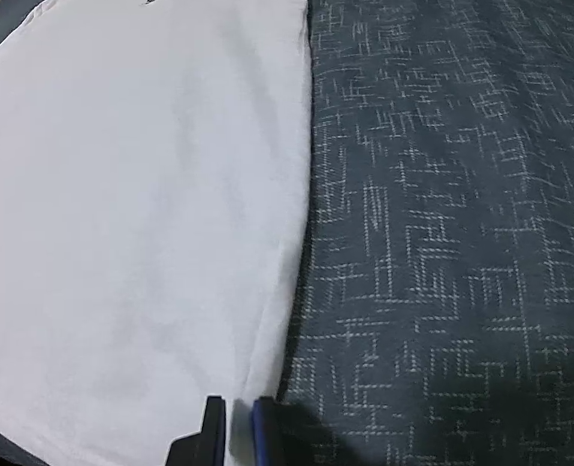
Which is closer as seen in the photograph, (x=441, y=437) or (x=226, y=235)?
(x=441, y=437)

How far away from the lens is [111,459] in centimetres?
13.0

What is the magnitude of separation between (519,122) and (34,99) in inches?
16.33

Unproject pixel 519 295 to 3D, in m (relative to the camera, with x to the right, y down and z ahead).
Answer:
(0.088, 0.018, 0.117)

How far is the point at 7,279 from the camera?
201mm

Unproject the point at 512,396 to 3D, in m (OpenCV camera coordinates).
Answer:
(0.082, 0.051, 0.101)

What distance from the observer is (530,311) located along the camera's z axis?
0.368 ft

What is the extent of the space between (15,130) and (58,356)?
270 mm

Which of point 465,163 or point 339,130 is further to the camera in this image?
point 339,130

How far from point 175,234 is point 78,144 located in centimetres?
13.6

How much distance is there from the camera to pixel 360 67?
196 millimetres

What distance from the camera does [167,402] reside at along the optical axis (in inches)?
5.33

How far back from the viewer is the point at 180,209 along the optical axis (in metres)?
0.178

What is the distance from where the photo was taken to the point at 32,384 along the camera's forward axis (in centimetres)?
15.9

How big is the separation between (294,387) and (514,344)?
0.085 m

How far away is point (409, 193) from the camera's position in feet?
0.493

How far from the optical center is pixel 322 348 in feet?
0.432

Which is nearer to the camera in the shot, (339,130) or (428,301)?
(428,301)

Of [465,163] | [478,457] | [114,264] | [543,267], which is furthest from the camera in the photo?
[114,264]

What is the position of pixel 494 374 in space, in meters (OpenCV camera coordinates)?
(0.075, 0.044, 0.107)

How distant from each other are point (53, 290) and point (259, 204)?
5.17 inches

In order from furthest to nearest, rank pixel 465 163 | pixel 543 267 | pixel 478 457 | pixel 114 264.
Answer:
pixel 114 264
pixel 465 163
pixel 543 267
pixel 478 457

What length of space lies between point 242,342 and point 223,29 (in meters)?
0.231
